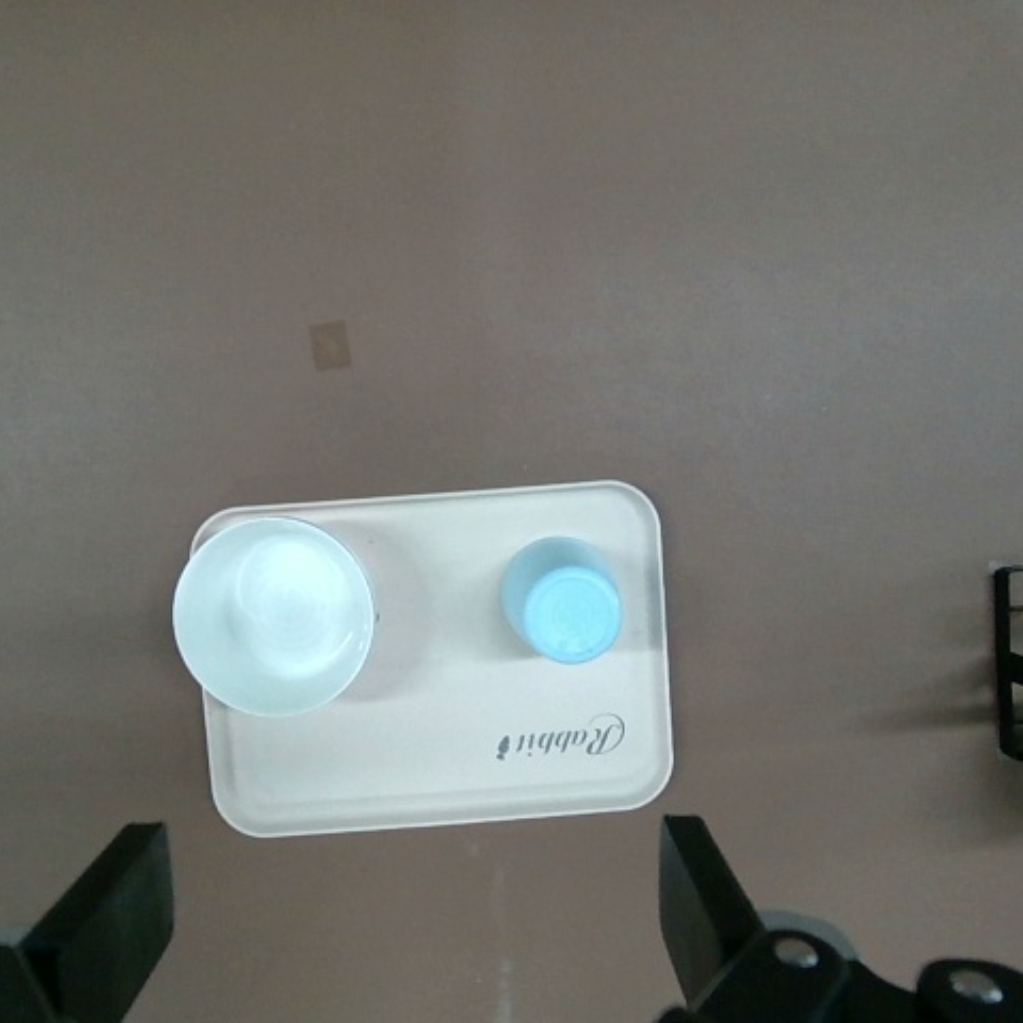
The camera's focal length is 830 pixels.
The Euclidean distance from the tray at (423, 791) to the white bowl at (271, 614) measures 0.158 meters.
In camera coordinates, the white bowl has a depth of 0.532 meters.
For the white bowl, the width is 0.118 meters.
